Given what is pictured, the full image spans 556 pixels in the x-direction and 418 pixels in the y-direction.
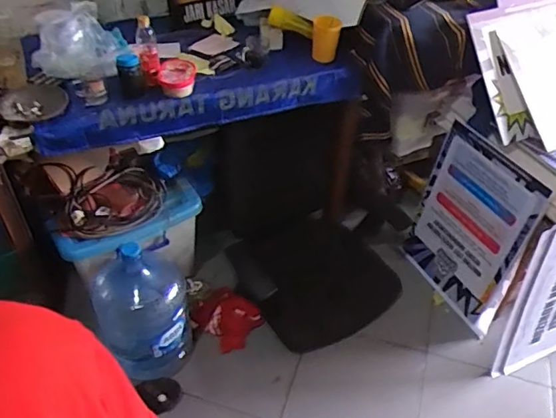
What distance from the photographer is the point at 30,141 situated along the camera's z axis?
51.20 inches

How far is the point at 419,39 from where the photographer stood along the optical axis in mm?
1585

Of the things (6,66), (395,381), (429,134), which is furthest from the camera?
(429,134)

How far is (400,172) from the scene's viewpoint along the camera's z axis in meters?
2.171

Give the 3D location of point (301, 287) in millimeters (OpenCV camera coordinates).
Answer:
(80, 267, 1766)

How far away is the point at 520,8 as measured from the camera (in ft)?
5.337

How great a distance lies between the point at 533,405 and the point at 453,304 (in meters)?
0.427

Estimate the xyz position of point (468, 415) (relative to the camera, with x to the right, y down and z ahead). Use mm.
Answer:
(573, 619, 1569)

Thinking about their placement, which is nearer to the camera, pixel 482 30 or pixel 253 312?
pixel 482 30

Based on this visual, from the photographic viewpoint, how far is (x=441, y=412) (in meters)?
1.582

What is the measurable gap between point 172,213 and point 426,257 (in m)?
0.971

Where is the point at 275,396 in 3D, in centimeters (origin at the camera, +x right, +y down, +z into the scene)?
(-0.7, 57.8, 160.9)

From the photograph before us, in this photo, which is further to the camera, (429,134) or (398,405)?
(429,134)

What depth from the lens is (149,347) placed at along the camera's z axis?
4.932 feet

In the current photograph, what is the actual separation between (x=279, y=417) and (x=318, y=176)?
0.843 m

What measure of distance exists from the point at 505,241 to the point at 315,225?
0.757 metres

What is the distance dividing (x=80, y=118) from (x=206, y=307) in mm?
759

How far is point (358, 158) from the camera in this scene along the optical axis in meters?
1.949

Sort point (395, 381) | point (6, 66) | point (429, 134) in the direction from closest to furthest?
point (6, 66) < point (395, 381) < point (429, 134)

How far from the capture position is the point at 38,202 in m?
1.515

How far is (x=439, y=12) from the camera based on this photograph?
5.106 feet

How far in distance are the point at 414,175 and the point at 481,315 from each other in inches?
26.46

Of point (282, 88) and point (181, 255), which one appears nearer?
point (282, 88)
